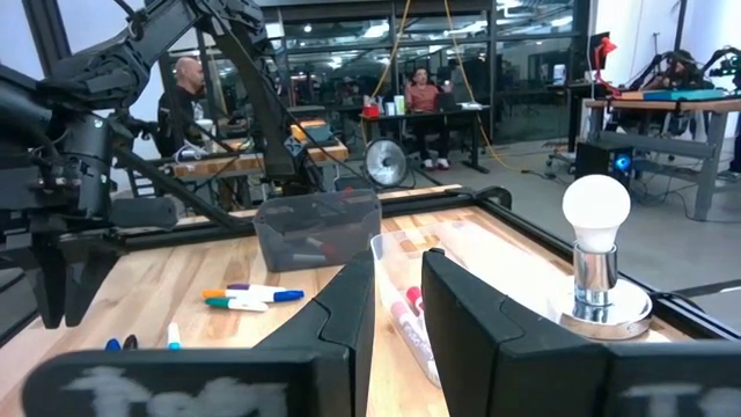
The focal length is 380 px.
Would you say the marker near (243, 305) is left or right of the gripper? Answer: left
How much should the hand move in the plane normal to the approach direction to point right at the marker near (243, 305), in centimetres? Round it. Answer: left: 17 centimetres and down: 23 centimetres
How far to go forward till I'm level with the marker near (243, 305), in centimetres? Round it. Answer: 31 centimetres
